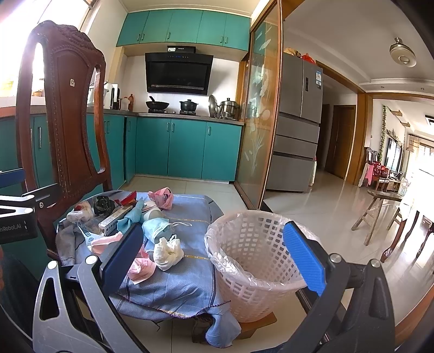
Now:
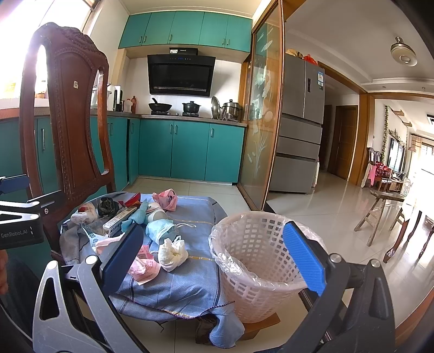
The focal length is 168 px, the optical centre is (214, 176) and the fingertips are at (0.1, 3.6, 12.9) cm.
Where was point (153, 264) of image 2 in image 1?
[148, 263]
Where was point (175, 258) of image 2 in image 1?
[170, 257]
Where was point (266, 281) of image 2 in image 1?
[262, 281]
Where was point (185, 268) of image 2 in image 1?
[180, 267]
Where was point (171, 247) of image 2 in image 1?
[166, 246]
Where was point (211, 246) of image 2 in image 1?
[207, 245]
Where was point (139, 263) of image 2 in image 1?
[134, 262]
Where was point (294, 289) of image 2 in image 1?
[290, 288]
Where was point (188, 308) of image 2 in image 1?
[184, 307]
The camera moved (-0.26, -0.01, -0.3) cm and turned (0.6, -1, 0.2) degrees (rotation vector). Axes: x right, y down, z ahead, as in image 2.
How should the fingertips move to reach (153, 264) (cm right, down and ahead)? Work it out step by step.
Match in image 1: (148, 263)
Lens distortion: too large to triangulate
Depth ≈ 27.0 cm
Right of the camera ≈ -11.6 cm
Down from the camera ≈ 16.8 cm
Offset = (right, down, depth) - fingertips = (-11.6, 16.8, 27.0) - (0.1, 3.6, 12.9) = (-11.7, 13.2, 14.1) cm
Between the fingers? no
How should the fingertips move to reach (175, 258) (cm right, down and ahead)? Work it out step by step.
Match in image 1: (170, 257)
Lens distortion: too large to triangulate
Depth ≈ 28.9 cm
Right of the camera ≈ -7.6 cm
Down from the camera ≈ 15.9 cm
Offset = (right, down, depth) - fingertips = (-7.6, 15.9, 28.9) - (0.1, 3.6, 12.9) = (-7.7, 12.3, 16.0) cm
Between the fingers? no
